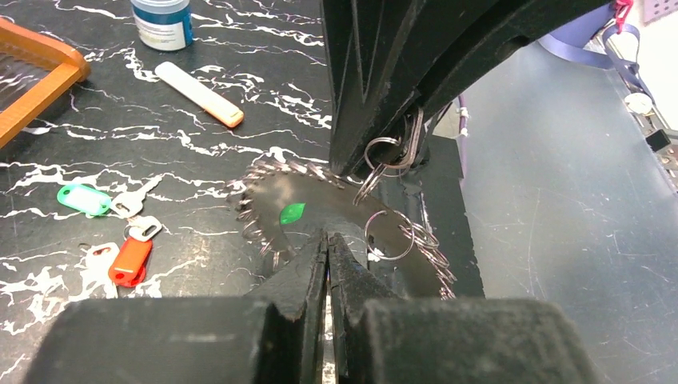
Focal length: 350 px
[request] I need to know whether the green-tagged key located at 81,198 is less than 17 cm from the hand's fingertips. (yes/no)
[reply] no
[request] How far must you still advance to be level with the blue-white jar? Round it.
[reply] 33 cm
[request] Determine the left-right offset of the blue-white jar from the fingertips. Round it.
[reply] left 19 cm
